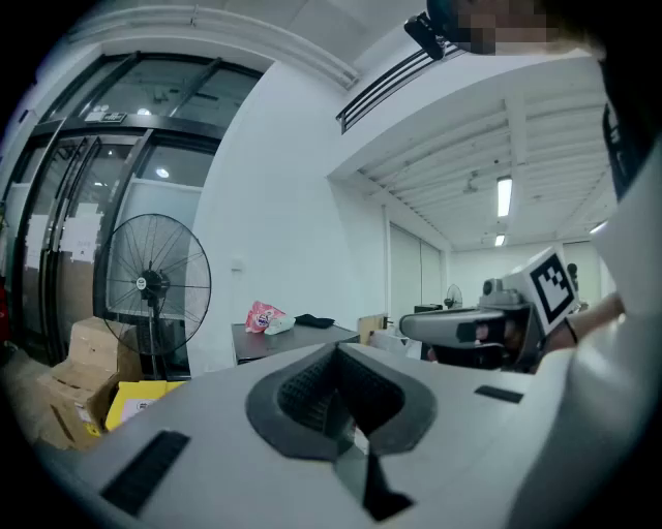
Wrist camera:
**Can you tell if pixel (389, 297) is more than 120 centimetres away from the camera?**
yes

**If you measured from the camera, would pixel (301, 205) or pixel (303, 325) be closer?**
pixel (303, 325)

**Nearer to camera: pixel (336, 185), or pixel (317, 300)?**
pixel (317, 300)

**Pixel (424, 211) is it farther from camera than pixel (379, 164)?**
yes

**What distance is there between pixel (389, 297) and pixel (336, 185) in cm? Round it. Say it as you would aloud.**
one hundred seventy-seven centimetres

